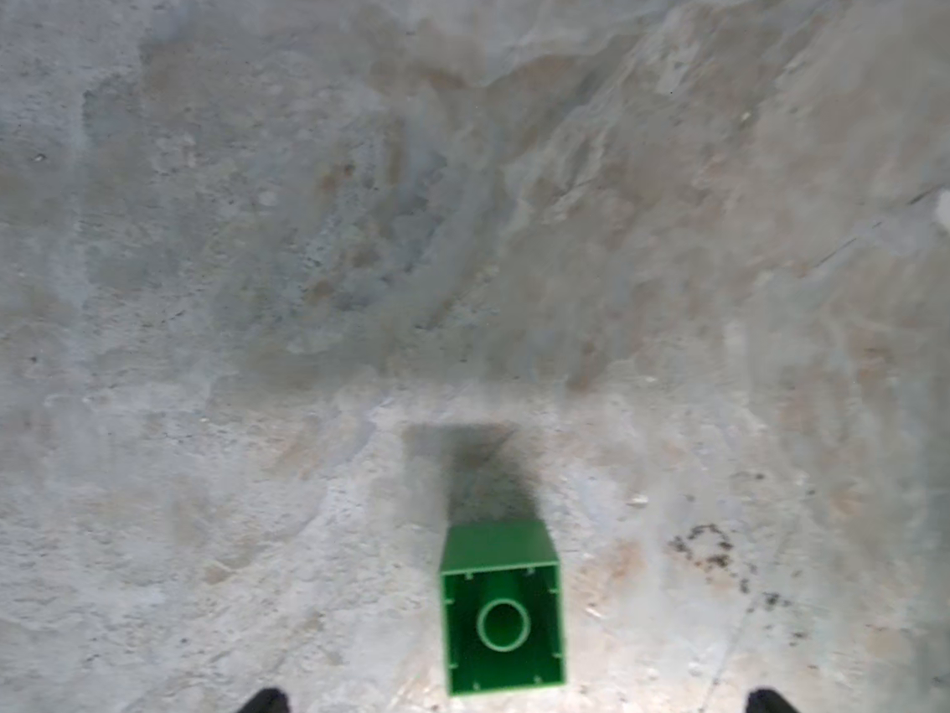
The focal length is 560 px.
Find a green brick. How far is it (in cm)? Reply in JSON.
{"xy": [502, 566], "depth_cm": 14.7}
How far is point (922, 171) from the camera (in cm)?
19.1
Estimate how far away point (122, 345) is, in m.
0.180
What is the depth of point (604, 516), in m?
0.190
